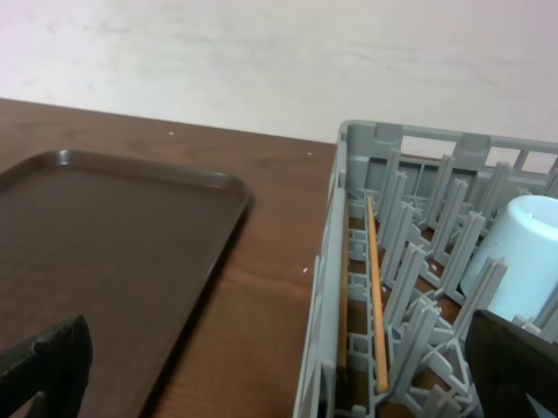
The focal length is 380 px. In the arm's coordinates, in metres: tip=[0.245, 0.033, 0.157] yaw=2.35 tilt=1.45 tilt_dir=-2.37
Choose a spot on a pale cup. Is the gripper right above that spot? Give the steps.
Pale cup: pixel (536, 256)
Where the gripper would land: below the picture
Gap right in the picture ≈ 0.180 m
Gap up in the picture ≈ 0.138 m
Picture right, in the arm's axes = (cos(yaw), sin(yaw)) = (cos(2.35), sin(2.35)) = (-0.703, 0.711)
Picture up, in the arm's axes = (-sin(yaw), cos(yaw)) = (-0.711, -0.703)
Move = gap right · picture right + gap up · picture up = 0.180 · (-0.703, 0.711) + 0.138 · (-0.711, -0.703) = (-0.225, 0.031) m
Goal = tip + move = (0.245, 0.033) + (-0.225, 0.031) = (0.020, 0.064) m
Distance to move = √((-0.225)² + 0.031²) = 0.227 m
Lined up (within 0.02 m)? 0.227 ≥ 0.02, so no
